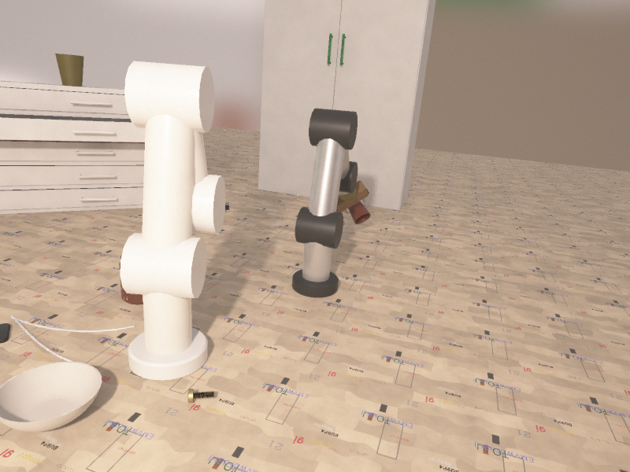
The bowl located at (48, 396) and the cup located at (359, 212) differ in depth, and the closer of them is the bowl.
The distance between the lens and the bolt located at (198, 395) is 736 mm.
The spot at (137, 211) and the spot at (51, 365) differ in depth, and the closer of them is the spot at (51, 365).
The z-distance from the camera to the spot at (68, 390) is 730 mm.
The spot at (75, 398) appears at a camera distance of 720 mm.
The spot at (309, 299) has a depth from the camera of 1140 mm.
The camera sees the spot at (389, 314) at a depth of 1094 mm.
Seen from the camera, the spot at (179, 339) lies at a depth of 804 mm.
